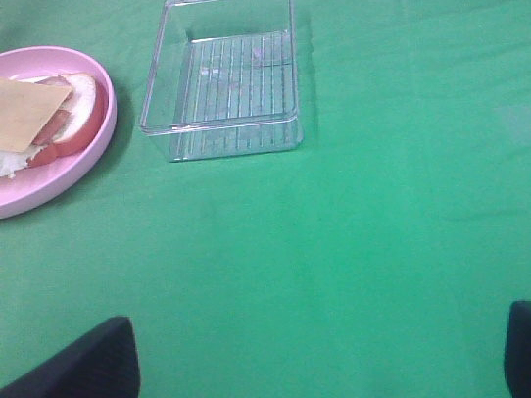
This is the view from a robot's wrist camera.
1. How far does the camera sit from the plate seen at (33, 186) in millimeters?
428 mm
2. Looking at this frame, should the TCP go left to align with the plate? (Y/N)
Y
